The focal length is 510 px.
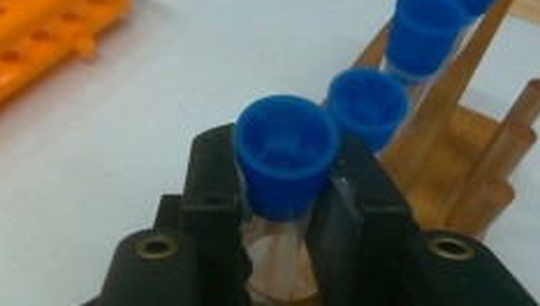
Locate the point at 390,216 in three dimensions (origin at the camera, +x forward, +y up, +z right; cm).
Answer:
(7.5, -0.9, 1.7)

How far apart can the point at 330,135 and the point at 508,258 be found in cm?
17.4

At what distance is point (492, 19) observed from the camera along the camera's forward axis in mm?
194

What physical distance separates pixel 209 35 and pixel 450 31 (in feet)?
0.703

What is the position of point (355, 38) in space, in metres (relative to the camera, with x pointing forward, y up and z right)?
(0.323, 0.073, 0.053)

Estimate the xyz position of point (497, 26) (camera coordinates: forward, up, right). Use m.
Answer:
(0.192, 0.047, 0.083)

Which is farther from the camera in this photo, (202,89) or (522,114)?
(202,89)

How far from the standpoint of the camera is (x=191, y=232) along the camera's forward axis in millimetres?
75

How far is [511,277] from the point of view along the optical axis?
0.067m

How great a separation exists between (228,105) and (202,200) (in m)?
0.201

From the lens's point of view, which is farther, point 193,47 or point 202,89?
point 193,47

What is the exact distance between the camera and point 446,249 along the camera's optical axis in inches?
2.91

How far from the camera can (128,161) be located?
0.795 ft

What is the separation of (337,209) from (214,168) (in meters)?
0.021

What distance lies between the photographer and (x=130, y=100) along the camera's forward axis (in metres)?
0.269

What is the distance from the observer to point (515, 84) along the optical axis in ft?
1.005

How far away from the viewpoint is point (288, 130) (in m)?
0.094

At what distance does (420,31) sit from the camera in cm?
11.9

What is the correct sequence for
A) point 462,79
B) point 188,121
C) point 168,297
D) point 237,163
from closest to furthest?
point 168,297 < point 237,163 < point 462,79 < point 188,121

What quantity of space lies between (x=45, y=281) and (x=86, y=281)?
17 mm

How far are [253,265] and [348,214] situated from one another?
0.024m

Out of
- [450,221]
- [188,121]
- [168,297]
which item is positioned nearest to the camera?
[168,297]

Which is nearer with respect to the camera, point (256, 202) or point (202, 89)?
point (256, 202)
